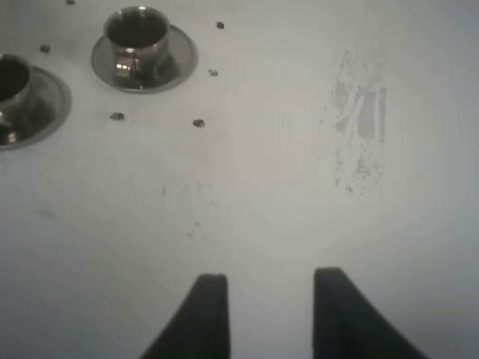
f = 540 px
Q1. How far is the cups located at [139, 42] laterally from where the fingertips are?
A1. 9.5 cm left, approximately.

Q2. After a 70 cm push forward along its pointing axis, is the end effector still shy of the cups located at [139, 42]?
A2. No

